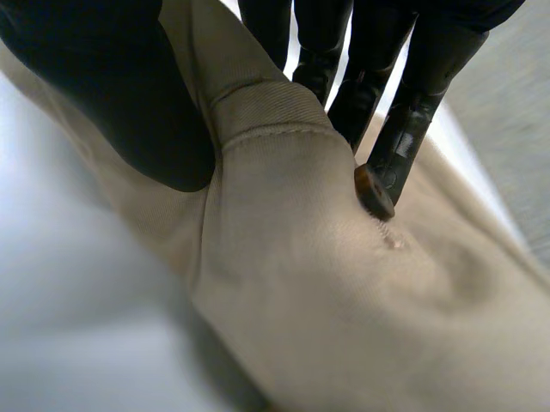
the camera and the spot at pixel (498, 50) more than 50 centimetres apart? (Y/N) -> Y
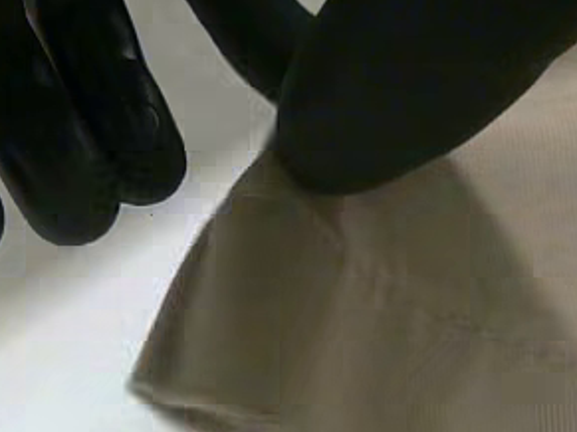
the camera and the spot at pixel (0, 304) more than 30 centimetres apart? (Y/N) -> Y
